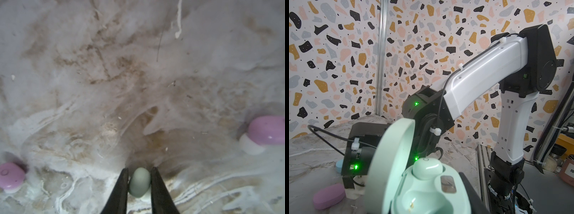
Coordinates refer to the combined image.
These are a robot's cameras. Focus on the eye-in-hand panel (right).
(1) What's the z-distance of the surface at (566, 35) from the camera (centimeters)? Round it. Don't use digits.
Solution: fifty-five centimetres
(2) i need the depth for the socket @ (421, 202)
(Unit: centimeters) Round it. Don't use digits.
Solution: six centimetres
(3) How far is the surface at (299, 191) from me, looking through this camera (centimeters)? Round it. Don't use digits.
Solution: twenty-nine centimetres
